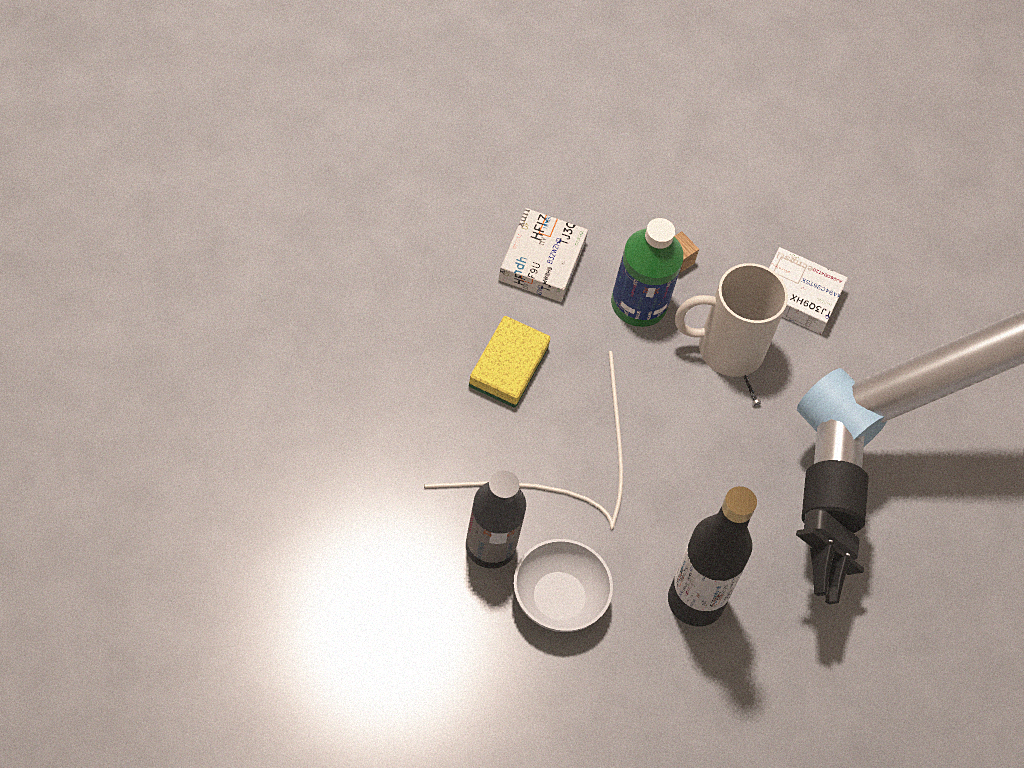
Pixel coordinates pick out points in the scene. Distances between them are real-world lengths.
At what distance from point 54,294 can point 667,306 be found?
2.195ft

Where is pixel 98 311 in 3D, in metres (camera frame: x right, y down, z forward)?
(-0.447, -0.078, 2.187)

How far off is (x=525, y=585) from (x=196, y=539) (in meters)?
0.339

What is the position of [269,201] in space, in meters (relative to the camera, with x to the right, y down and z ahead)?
(-0.273, -0.205, 2.280)

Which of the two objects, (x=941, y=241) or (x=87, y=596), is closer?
(x=87, y=596)

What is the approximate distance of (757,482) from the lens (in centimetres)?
216.7

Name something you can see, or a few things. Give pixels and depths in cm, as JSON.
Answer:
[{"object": "mug", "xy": [732, 333], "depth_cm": 215.8}, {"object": "sponge", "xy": [509, 361], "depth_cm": 218.1}]

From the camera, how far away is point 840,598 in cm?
210.9

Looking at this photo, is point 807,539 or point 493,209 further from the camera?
point 493,209

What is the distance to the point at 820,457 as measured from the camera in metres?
2.076

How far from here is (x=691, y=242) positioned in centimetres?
227.6

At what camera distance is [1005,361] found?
6.720 feet

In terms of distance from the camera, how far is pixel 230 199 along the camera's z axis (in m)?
2.276

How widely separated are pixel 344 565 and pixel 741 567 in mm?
407

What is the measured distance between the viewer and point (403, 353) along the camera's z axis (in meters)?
2.200

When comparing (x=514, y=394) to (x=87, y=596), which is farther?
(x=514, y=394)

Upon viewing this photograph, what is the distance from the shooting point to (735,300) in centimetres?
222.6

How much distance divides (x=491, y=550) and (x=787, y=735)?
349 mm
